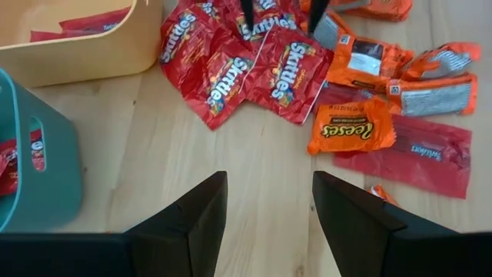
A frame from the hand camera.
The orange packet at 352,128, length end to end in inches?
2.6

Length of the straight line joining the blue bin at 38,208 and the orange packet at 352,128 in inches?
10.2

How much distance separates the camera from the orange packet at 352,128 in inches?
8.8

